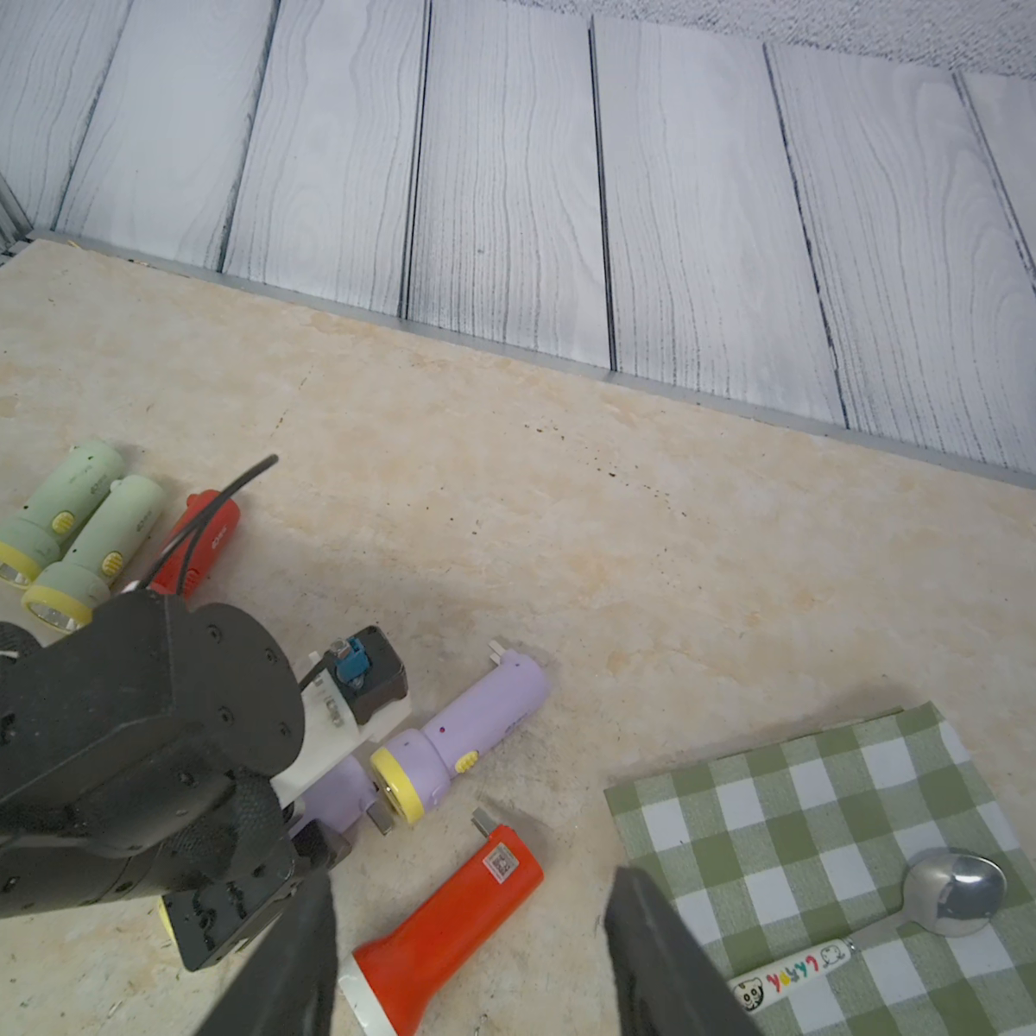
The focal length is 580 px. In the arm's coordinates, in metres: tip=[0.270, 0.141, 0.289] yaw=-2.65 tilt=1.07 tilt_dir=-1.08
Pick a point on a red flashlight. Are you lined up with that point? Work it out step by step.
Red flashlight: pixel (395, 969)
Where the gripper would land if it went straight down: (478, 949)
Gap right in the picture ≈ -0.041 m
Gap up in the picture ≈ -0.009 m
Picture right, in the arm's axes = (cos(yaw), sin(yaw)) = (cos(-2.65), sin(-2.65)) = (-0.882, -0.472)
Picture up, in the arm's axes = (-sin(yaw), cos(yaw)) = (0.472, -0.882)
Move = gap right × picture right + gap up × picture up = -0.041 × (-0.882, -0.472) + (-0.009) × (0.472, -0.882) = (0.032, 0.027) m
New position = tip + move = (0.270, 0.141) + (0.032, 0.027) = (0.302, 0.168) m
Distance to move = √(0.032² + 0.027²) = 0.042 m
Lined up (within 0.02 m)? 0.042 ≥ 0.02, so no
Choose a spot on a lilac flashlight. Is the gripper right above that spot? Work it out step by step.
Lilac flashlight: pixel (424, 757)
Where the gripper would land if it went straight down: (478, 949)
Gap right in the picture ≈ -0.033 m
Gap up in the picture ≈ 0.087 m
Picture right, in the arm's axes = (cos(yaw), sin(yaw)) = (cos(-2.65), sin(-2.65)) = (-0.882, -0.472)
Picture up, in the arm's axes = (-sin(yaw), cos(yaw)) = (0.472, -0.882)
Move = gap right × picture right + gap up × picture up = -0.033 × (-0.882, -0.472) + 0.087 × (0.472, -0.882) = (0.070, -0.061) m
New position = tip + move = (0.270, 0.141) + (0.070, -0.061) = (0.340, 0.080) m
Distance to move = √(0.070² + (-0.061)²) = 0.093 m
Lined up (within 0.02 m)? 0.093 ≥ 0.02, so no
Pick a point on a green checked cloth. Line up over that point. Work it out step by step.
Green checked cloth: pixel (775, 836)
Where the gripper would land if it went straight down: (478, 949)
Gap right in the picture ≈ 0.173 m
Gap up in the picture ≈ 0.054 m
Picture right, in the arm's axes = (cos(yaw), sin(yaw)) = (cos(-2.65), sin(-2.65)) = (-0.882, -0.472)
Picture up, in the arm's axes = (-sin(yaw), cos(yaw)) = (0.472, -0.882)
Move = gap right × picture right + gap up × picture up = 0.173 × (-0.882, -0.472) + 0.054 × (0.472, -0.882) = (-0.127, -0.129) m
New position = tip + move = (0.270, 0.141) + (-0.127, -0.129) = (0.143, 0.012) m
Distance to move = √((-0.127)² + (-0.129)²) = 0.181 m
Already lined up (within 0.02 m)? 0.181 ≥ 0.02, so no
